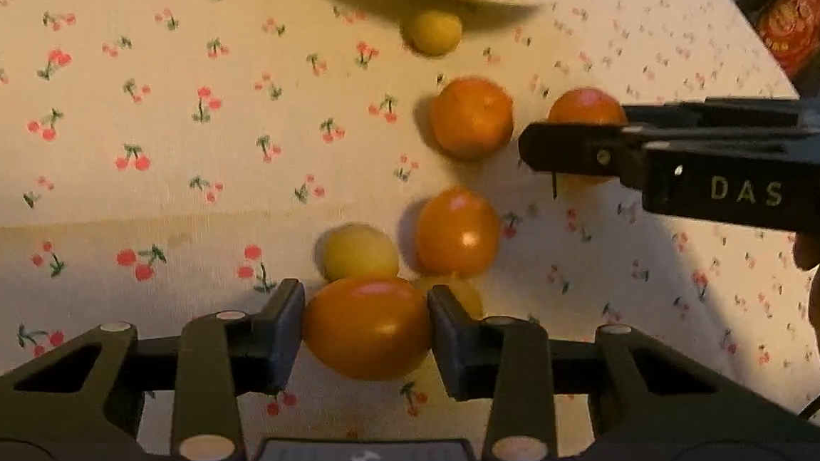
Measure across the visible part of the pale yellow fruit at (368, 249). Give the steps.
True size ≈ 2.8 cm
Edges: (320, 253), (397, 248)
Apparent size = sqrt((397 - 320)^2 + (253 - 248)^2) = 77 px
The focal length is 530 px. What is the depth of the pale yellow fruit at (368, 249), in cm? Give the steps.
Depth = focal length * true size / apparent size = 530 * 2.8 / 77 = 19.3 cm
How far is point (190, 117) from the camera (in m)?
0.215
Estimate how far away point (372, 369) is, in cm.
13.5
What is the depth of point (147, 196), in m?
0.190
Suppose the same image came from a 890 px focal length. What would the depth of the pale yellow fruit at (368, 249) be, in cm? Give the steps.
Depth = focal length * true size / apparent size = 890 * 2.8 / 77 = 32.4 cm
